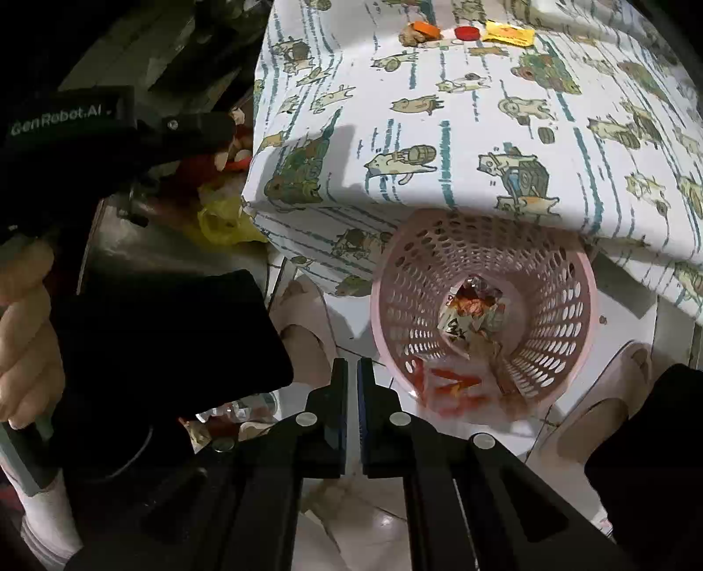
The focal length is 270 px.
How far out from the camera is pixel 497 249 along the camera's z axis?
0.345 m

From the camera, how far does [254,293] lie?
16.09 inches

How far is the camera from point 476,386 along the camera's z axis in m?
0.306

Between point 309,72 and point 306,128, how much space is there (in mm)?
127

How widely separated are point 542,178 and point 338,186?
0.476ft

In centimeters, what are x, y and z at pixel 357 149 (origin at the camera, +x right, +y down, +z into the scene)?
(0.5, -11.6, 19.2)

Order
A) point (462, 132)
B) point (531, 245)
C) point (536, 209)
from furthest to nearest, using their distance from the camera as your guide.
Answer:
1. point (531, 245)
2. point (462, 132)
3. point (536, 209)

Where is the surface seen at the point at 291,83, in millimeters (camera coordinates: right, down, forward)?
(-78, -276, 264)

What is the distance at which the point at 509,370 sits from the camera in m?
0.339

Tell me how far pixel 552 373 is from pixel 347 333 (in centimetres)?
39.1

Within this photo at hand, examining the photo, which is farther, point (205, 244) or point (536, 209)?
point (205, 244)

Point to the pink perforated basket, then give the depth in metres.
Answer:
[567,281], 0.238 metres

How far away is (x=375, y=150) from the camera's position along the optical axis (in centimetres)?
18.4

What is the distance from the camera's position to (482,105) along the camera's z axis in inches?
5.96

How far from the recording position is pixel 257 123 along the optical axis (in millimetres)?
273

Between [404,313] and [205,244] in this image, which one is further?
[205,244]

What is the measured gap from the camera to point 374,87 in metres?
0.202

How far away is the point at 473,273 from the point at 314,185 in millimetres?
324
